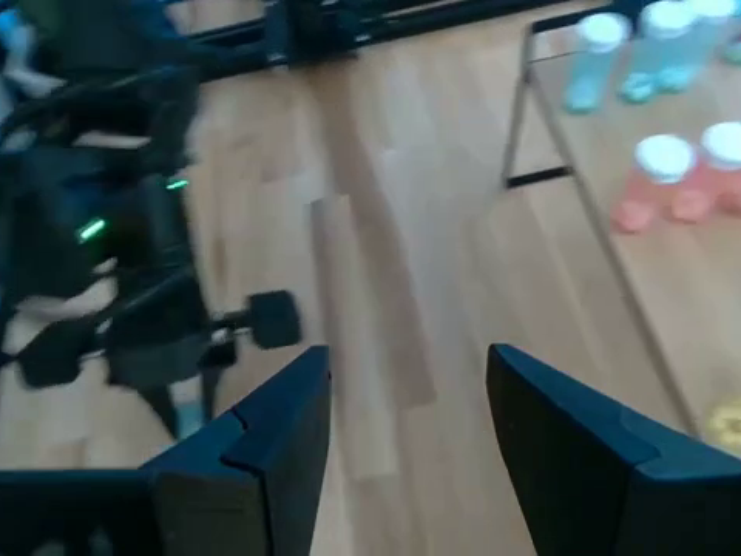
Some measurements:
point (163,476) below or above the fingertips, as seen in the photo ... Below
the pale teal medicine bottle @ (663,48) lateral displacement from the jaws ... Right 17.5 cm
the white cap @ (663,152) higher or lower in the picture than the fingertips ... Higher
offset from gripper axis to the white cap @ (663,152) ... Right 14.0 cm; up 2.7 cm
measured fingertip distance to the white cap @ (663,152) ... 22.0 cm
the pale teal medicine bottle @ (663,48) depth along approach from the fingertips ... 25.2 cm
